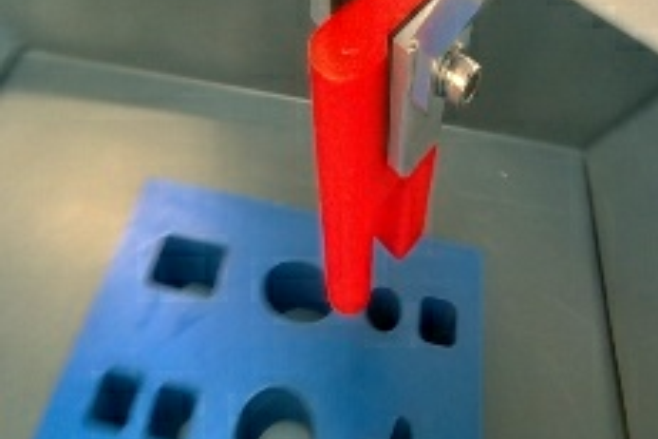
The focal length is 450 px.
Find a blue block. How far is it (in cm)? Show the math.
Location: (212, 337)
Endpoints: (61, 379), (479, 379)
Size in pixels = 479 − 61 = 418 px
True size ≈ 23.3 cm
Distance from the camera = focal length × true size / size in pixels = 450 × 23.3 / 418 = 25.1 cm
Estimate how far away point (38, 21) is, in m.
0.410
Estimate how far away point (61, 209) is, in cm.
35.1
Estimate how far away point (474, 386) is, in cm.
25.2
